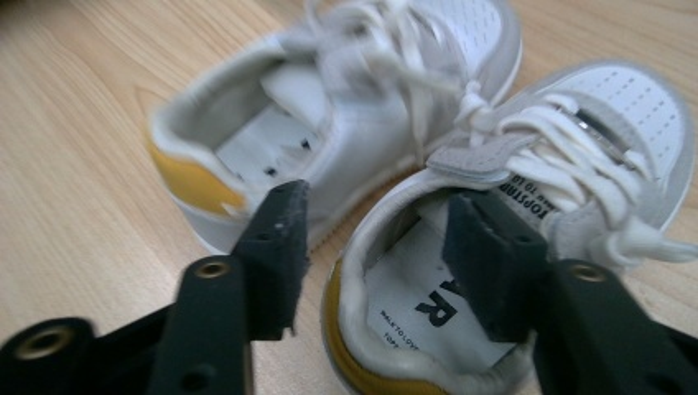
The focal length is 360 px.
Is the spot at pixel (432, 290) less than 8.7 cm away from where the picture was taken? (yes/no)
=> No
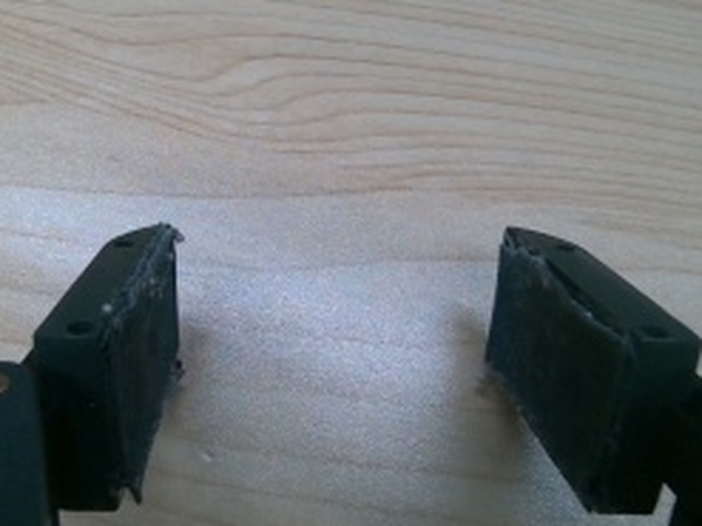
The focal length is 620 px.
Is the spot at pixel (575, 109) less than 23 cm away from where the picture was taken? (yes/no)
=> Yes
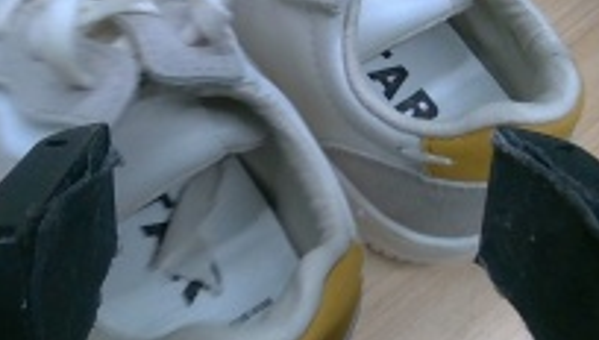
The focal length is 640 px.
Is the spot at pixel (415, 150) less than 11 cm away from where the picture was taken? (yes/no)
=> No
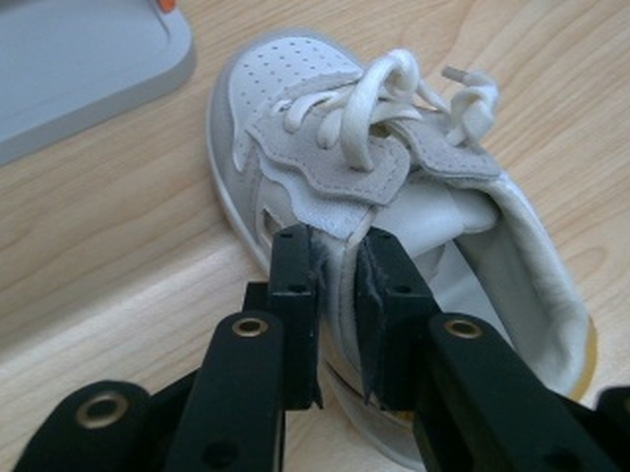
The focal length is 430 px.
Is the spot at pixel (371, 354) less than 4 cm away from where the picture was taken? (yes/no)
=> No
